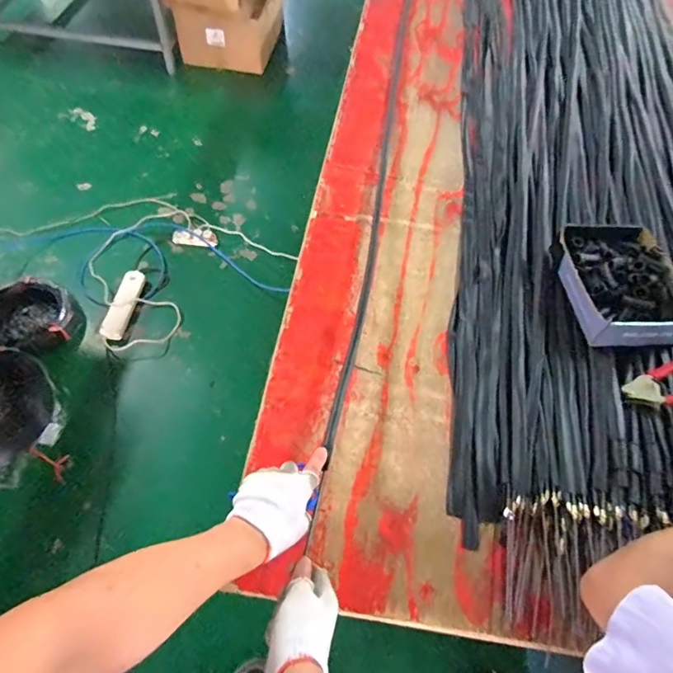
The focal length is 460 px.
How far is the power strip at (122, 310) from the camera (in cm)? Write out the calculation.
Edge pixels: (137, 270), (107, 341)
Physical size ~ 29.1 cm
Apparent size = sqrt((137 - 107)**2 + (341 - 270)**2) = 77 px
Distance from the camera = focal length * physical size / apparent size = 460 * 29.1 / 77 = 173.8 cm
